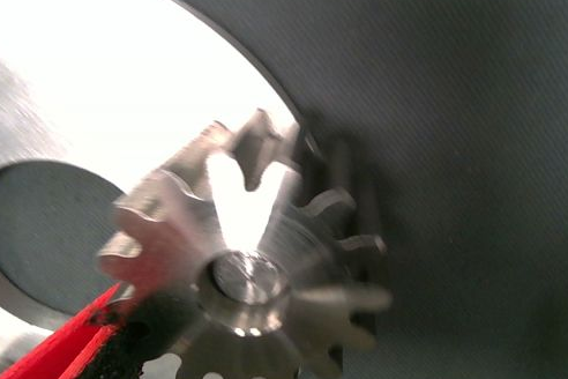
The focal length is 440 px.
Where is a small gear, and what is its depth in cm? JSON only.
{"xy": [247, 287], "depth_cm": 8.0}
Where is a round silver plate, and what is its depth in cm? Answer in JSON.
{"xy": [99, 75], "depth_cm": 9.4}
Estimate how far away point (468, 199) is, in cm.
11.5
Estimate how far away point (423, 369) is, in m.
0.138
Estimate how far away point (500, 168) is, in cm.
11.2
